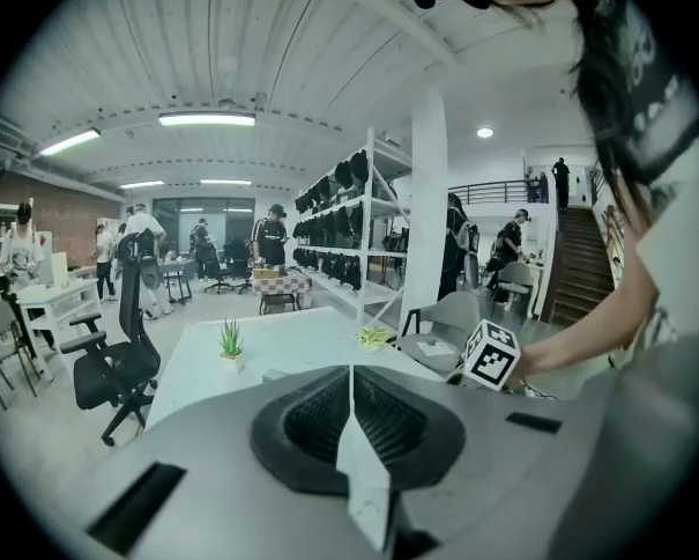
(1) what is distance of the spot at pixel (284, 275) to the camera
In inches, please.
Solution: The spot at pixel (284, 275) sits about 83.4 in away.
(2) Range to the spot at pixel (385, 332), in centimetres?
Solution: Maybe 48.6 cm.
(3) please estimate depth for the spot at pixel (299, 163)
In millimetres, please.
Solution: Roughly 3474 mm from the viewpoint.
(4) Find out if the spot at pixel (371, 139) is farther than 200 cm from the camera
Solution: No
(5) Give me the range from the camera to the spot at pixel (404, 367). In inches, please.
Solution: It's about 17.1 in away.
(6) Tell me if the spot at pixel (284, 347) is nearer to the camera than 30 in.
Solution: Yes
